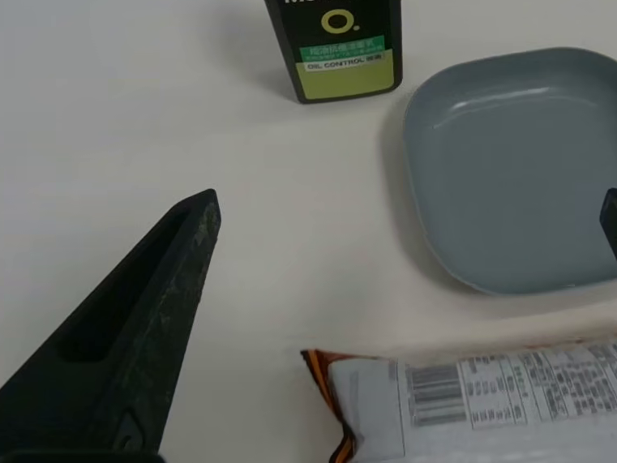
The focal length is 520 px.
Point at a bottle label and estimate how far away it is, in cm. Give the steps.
Position in the image: (332, 2)
Edges: (289, 40), (390, 26)
Apparent size = √((390 - 289)² + (40 - 26)²) = 102 px
Real size ≈ 5.1 cm
Distance from the camera = focal length × real size / apparent size = 520 × 5.1 / 102 = 26.0 cm
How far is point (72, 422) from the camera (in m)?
0.064
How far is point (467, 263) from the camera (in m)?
0.258
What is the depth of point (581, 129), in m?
0.283
